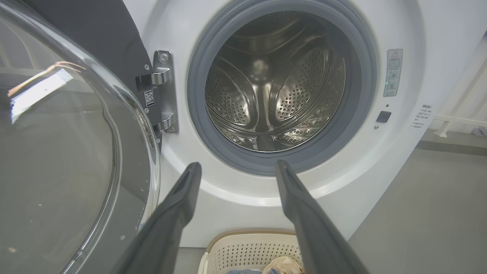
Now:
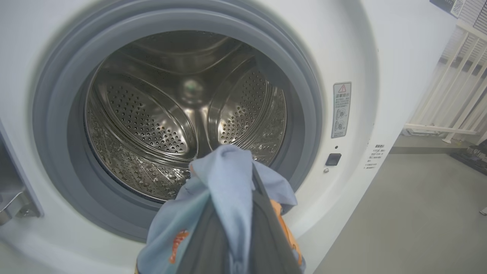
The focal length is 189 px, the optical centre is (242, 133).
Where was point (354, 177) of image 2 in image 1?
[402, 134]
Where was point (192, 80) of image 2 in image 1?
[260, 60]
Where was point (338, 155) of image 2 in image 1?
[388, 113]
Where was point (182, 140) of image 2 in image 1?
[246, 113]
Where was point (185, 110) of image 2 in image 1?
[252, 85]
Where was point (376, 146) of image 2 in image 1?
[423, 106]
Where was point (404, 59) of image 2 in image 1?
[448, 30]
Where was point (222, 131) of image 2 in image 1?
[279, 106]
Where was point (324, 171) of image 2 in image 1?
[374, 127]
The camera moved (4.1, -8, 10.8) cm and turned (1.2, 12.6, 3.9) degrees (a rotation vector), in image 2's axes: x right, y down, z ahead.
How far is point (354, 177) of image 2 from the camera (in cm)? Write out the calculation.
In image 1: (402, 134)
Lens distortion: small
Without the rotation = (402, 134) rotated by (-1.2, -12.6, -3.9) degrees = (341, 129)
Disparity in y = 129 − 177 = -48 px
Pixels from centre = 129 − 133 = -4 px
Depth = (focal length × move down − pixels from centre × move ahead) ÷ disparity = (189 × (-8) − (-4) × 10.8) ÷ (-48) = (-1512 − (-43.2)) ÷ (-48) = -1468.8 ÷ (-48) = 30.6 cm
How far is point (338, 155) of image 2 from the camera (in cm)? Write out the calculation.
In image 1: (388, 113)
Lens distortion: small
Without the rotation = (388, 113) rotated by (-1.2, -12.6, -3.9) degrees = (329, 112)
Disparity in y = 112 − 155 = -43 px
Pixels from centre = 112 − 133 = -21 px
Depth = (focal length × move down − pixels from centre × move ahead) ÷ disparity = (189 × (-8) − (-21) × 10.8) ÷ (-43) = (-1512 − (-226.8)) ÷ (-43) = -1285.2 ÷ (-43) = 29.9 cm
